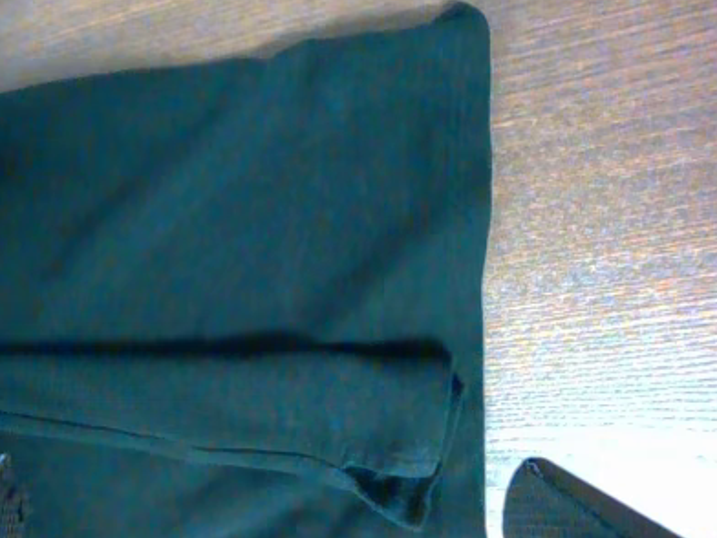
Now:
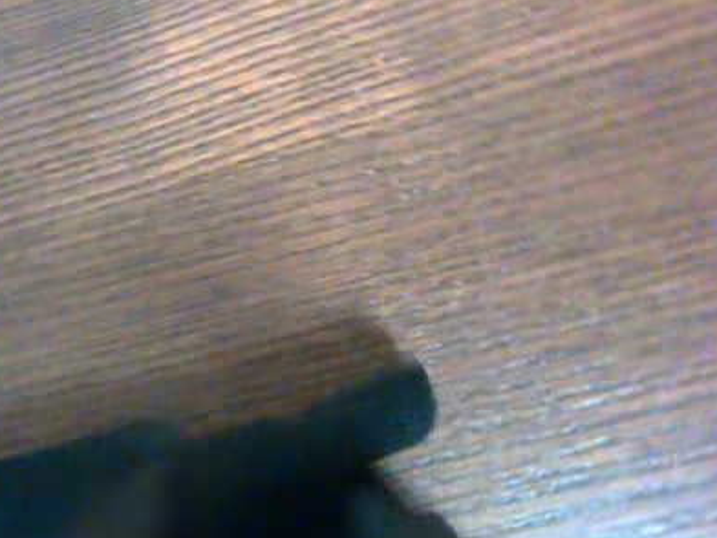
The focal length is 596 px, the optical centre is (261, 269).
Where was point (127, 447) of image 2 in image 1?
[354, 42]
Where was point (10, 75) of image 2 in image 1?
out of view
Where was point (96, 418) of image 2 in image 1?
[342, 33]
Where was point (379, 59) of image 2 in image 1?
out of view
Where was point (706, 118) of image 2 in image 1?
out of view
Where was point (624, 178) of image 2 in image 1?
out of view
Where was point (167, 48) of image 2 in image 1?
out of view
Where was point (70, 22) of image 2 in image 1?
out of view
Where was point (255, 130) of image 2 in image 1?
out of view
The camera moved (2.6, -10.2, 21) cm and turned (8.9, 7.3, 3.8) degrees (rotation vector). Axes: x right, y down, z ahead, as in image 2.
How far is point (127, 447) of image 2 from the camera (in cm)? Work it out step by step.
In image 1: (354, 42)
Lens distortion: small
Corrected for the turn = (354, 42) rotated by (-8.9, -7.3, -3.8) degrees = (263, 142)
Disparity in y = 142 - 447 = -305 px
Pixels from centre = 142 - 269 = -127 px
Depth = (focal length · move down - pixels from centre · move ahead) / disparity = (596 · (-10.2) - (-127) · 21) / (-305) = (-6079.2 - (-2667)) / (-305) = -3412.2 / (-305) = 11.2 cm
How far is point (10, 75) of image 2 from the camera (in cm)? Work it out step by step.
In image 1: out of view, so can't triangulate
Depth by eye ≈ 12.5 cm
